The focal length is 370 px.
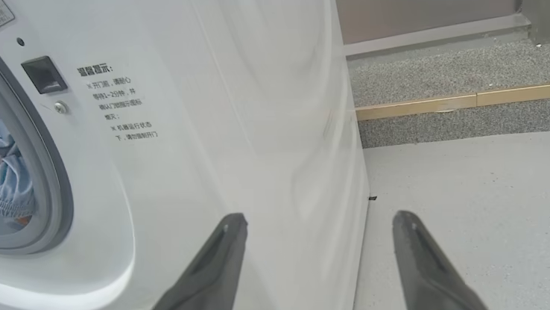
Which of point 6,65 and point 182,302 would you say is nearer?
point 182,302

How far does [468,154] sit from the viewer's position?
0.79 metres

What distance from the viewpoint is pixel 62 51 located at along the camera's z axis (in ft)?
0.70

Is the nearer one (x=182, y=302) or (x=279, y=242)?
(x=182, y=302)

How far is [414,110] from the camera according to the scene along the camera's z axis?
844 mm

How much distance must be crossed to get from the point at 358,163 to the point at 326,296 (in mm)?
299

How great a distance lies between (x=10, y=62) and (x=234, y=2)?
150 mm

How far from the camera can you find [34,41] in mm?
237

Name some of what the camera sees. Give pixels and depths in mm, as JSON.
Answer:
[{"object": "grey seal", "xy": [59, 201], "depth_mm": 332}]

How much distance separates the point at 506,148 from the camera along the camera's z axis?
76.8 cm

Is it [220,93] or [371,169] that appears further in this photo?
[371,169]

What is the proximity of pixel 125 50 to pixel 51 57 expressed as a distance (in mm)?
70

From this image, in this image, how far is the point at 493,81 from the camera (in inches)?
31.80

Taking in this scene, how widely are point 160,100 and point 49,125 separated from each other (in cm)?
11.7

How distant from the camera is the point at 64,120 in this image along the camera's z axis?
10.67 inches

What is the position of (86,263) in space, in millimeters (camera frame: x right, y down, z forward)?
(-191, 111, 392)

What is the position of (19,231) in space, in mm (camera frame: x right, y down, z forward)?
(-267, 81, 409)

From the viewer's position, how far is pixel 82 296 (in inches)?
16.68
